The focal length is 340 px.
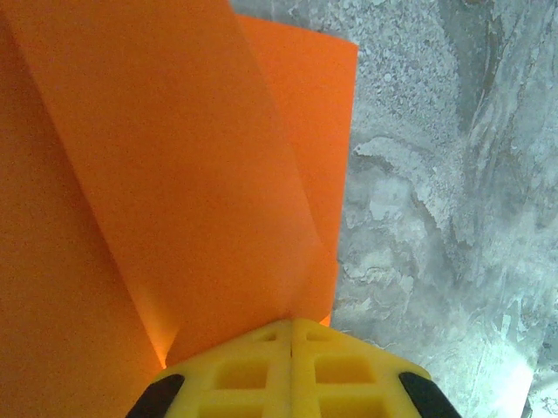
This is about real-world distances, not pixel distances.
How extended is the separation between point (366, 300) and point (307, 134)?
0.219ft

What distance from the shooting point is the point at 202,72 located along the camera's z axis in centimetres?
6.0

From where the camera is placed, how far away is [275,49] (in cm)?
7.0

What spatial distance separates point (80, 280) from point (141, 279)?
1.0 cm

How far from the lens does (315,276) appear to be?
0.094m

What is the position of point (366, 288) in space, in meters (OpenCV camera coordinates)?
(0.029, 0.027, 0.118)

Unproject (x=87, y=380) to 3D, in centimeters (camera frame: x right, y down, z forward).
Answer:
(-3.5, 3.1, 6.1)

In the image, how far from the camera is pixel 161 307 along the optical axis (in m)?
0.067

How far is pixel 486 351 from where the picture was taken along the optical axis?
0.252 metres

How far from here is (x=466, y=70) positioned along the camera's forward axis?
133 millimetres

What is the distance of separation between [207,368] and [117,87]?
0.053 metres

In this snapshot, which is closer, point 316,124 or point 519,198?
point 316,124

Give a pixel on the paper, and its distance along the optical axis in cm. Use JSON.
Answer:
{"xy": [174, 192], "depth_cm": 6.3}

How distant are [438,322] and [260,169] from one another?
14.4 centimetres

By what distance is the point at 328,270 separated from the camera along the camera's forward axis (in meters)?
0.097

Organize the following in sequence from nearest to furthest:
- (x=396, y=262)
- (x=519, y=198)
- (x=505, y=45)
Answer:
(x=396, y=262), (x=505, y=45), (x=519, y=198)

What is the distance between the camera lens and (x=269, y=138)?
2.86 inches
